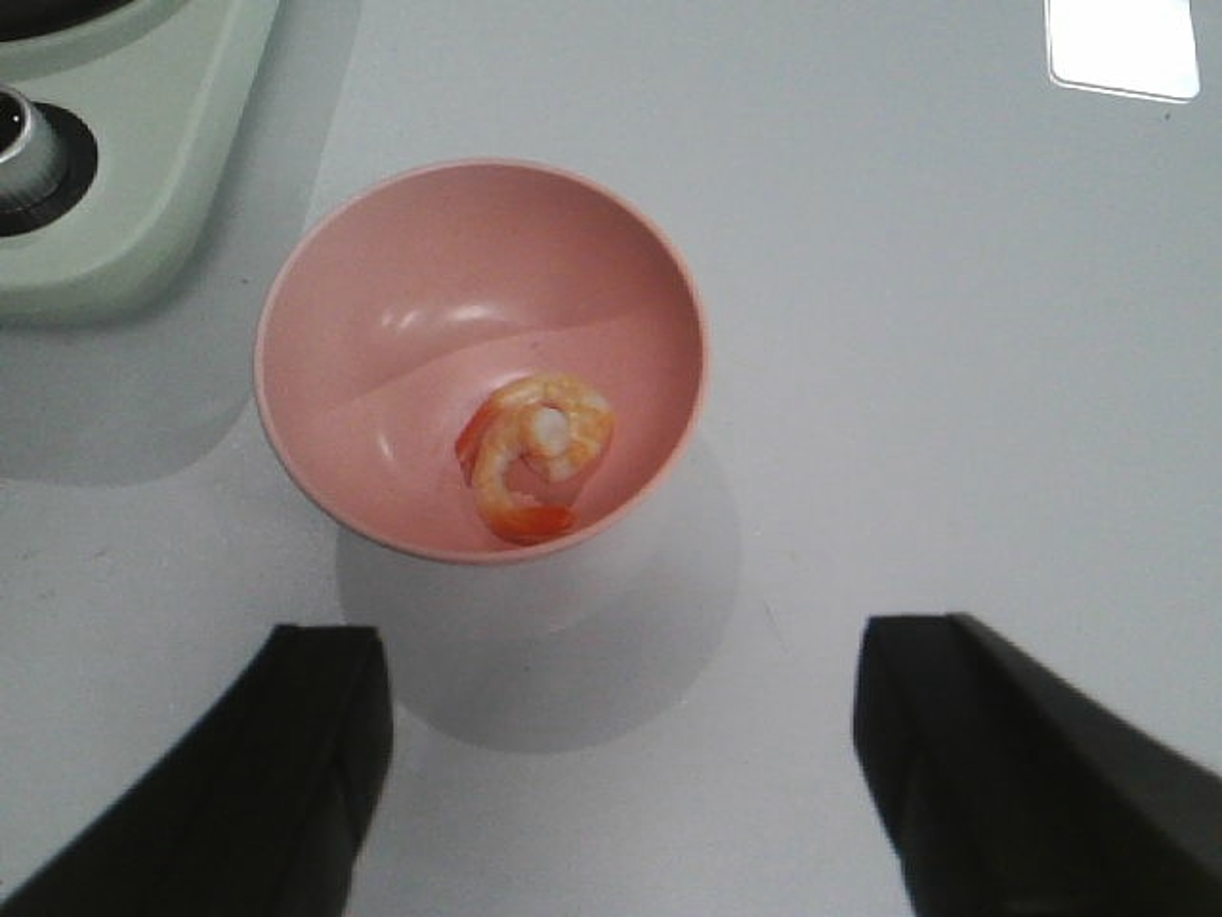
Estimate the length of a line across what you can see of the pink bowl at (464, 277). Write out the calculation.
Physical size ≈ 13.4 cm
Opposite edges: (256, 362), (705, 362)
Apparent size = 705 - 256 = 449 px
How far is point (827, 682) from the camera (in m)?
0.308
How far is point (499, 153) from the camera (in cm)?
38.4
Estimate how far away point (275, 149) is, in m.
0.379
